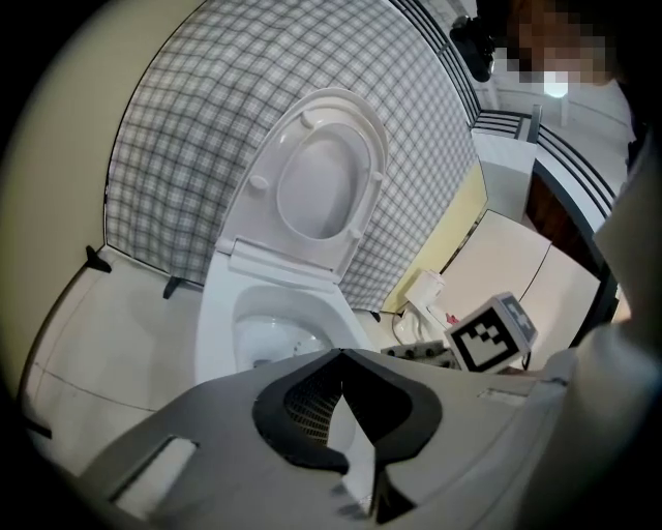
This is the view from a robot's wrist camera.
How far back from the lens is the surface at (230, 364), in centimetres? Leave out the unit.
15.8
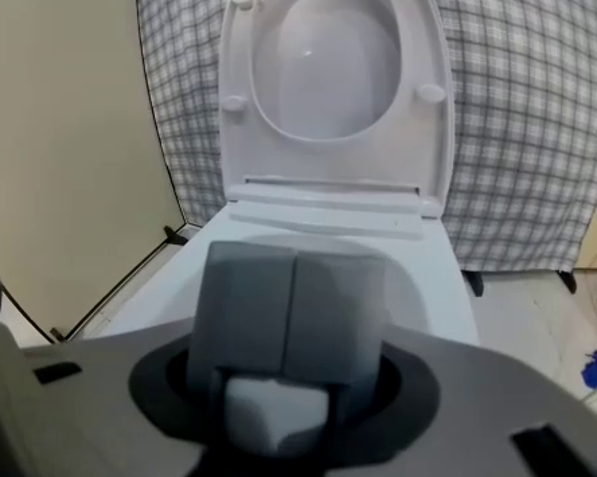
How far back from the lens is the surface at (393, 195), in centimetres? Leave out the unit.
29.8
